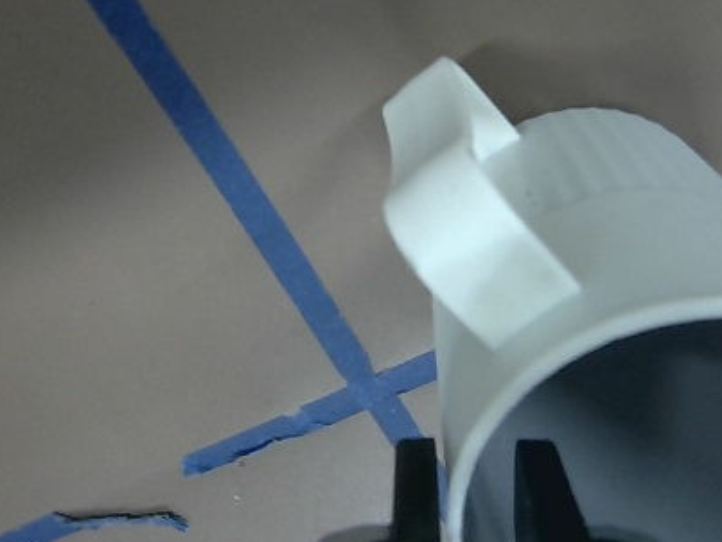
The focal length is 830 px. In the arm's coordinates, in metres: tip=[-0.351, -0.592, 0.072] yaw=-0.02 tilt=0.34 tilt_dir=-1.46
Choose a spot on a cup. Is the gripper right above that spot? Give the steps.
Cup: pixel (625, 318)
Spot straight below the gripper: (473, 494)
Error right in the picture ≈ 0.019 m
Error up in the picture ≈ 0.054 m
Picture right, in the arm's axes = (cos(yaw), sin(yaw)) = (cos(-0.02), sin(-0.02)) = (1.000, -0.020)
Picture up, in the arm's axes = (-sin(yaw), cos(yaw)) = (0.020, 1.000)
Move = error right × picture right + error up × picture up = 0.019 × (1.000, -0.020) + 0.054 × (0.020, 1.000) = (0.020, 0.054) m
Target = tip + move = (-0.351, -0.592) + (0.020, 0.054) = (-0.331, -0.538) m
Distance to move = √(0.020² + 0.054²) = 0.058 m
Lined up (within 0.02 m)? 0.058 ≥ 0.02, so no
